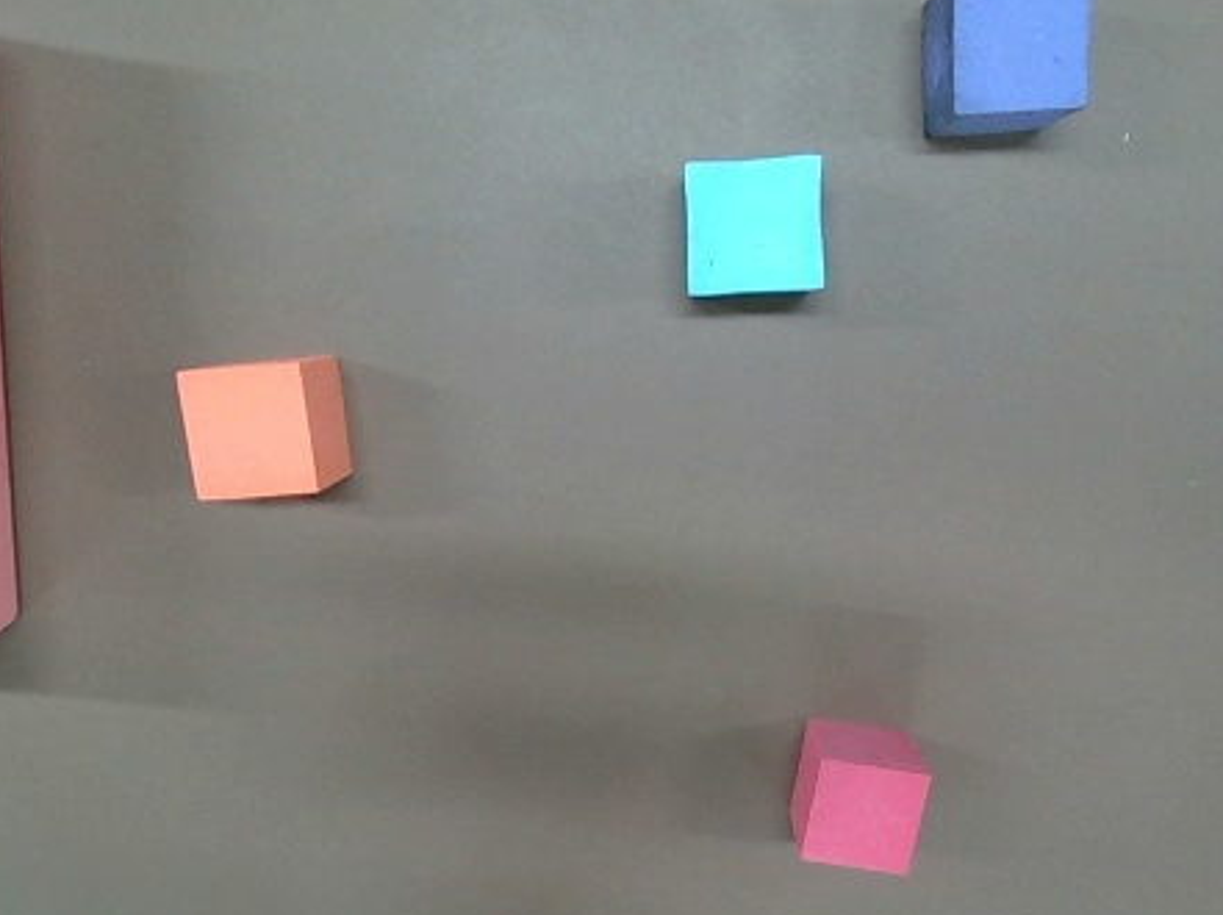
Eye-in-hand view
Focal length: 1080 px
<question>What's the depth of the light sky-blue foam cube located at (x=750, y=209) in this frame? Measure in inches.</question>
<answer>18.9 in</answer>
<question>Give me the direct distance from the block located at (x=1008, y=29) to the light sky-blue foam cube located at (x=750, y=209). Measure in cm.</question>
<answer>13.2 cm</answer>
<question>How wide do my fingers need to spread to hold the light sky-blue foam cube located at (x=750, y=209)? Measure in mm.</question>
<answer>60 mm</answer>
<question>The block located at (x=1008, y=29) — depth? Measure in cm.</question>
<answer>45.8 cm</answer>
